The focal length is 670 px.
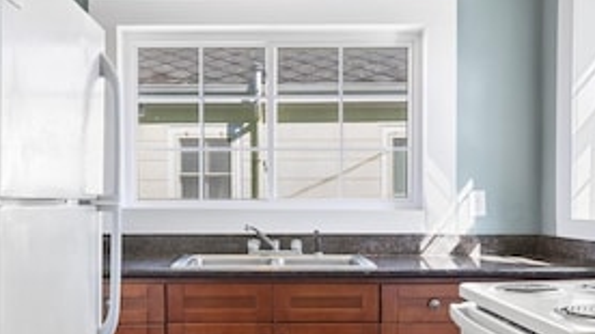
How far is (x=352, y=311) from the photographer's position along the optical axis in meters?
2.52

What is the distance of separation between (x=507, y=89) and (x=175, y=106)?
5.04 feet

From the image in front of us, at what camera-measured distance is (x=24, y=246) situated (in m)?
1.09

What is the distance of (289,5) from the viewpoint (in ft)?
9.82

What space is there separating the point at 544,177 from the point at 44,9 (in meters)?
2.44

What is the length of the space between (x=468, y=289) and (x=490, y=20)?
1701mm

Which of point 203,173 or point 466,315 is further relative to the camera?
point 203,173

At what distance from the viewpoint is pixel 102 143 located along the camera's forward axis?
1.57m

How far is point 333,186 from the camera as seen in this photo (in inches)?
125

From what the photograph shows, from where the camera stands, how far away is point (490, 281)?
2.47m

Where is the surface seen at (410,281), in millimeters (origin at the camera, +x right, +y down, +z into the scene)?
(418, 427, 2529)

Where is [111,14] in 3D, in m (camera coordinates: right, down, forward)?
(-0.85, -0.69, 2.95)

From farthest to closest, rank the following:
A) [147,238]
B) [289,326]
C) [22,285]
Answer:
[147,238] > [289,326] > [22,285]

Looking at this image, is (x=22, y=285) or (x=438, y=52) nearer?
(x=22, y=285)

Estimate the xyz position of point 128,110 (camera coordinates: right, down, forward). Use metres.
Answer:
(-0.80, -0.26, 3.08)

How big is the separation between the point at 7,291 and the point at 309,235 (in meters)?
2.06

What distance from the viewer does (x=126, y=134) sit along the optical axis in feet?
10.0

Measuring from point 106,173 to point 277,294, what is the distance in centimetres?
104

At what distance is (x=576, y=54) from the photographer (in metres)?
2.79

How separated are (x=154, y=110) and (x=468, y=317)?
196 cm

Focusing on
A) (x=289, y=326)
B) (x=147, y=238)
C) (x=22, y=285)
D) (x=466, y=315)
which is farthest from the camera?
(x=147, y=238)

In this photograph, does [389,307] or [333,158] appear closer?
[389,307]

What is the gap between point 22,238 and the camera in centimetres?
108
